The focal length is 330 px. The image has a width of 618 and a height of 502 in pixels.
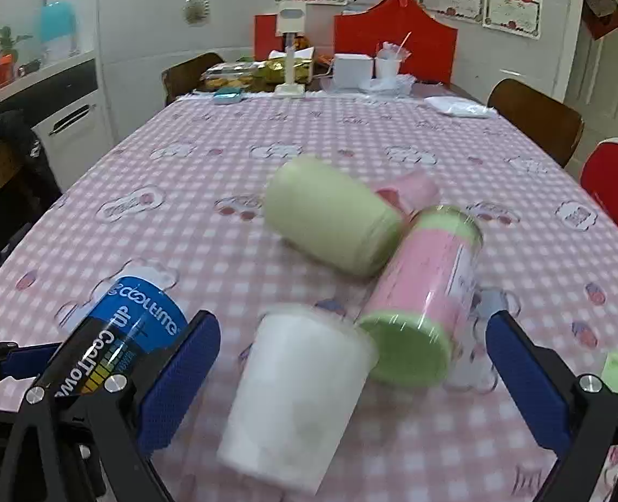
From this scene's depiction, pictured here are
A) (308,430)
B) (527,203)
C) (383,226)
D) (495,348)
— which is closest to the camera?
(495,348)

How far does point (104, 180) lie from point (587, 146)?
2.567 metres

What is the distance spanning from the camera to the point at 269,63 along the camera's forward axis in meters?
0.826

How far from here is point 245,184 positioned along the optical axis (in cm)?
41.5

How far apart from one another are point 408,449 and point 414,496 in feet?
0.106

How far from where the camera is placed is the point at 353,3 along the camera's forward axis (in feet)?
3.243

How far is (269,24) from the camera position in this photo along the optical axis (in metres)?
0.939

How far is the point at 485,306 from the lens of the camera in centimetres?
25.8

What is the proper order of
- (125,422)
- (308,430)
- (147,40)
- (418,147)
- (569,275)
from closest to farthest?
(125,422)
(308,430)
(569,275)
(418,147)
(147,40)

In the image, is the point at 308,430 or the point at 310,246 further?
the point at 310,246

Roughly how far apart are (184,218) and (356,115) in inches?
17.05

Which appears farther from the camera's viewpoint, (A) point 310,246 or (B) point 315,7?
(B) point 315,7

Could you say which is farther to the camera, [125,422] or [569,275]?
[569,275]

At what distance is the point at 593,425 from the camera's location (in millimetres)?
48

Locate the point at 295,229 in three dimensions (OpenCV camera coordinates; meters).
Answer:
(-0.011, -0.018, 0.283)

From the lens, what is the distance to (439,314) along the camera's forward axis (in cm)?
17.6

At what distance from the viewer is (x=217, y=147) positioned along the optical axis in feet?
1.668

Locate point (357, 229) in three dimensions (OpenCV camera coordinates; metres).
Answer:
(0.037, -0.016, 0.251)

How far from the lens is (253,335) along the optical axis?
0.245 meters

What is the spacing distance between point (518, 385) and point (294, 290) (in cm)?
21.0

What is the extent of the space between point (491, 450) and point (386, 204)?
0.201m

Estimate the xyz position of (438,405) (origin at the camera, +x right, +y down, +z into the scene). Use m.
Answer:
(0.082, 0.105, 0.194)

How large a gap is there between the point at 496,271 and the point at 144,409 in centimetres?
31.4
